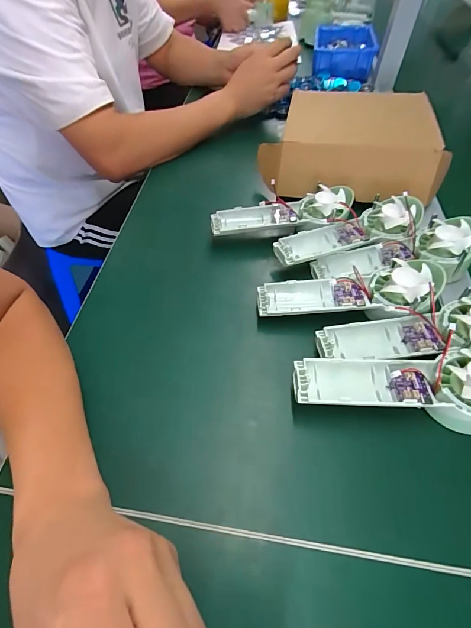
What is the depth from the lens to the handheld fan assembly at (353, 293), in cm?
35.6
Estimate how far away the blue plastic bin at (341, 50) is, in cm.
81.8
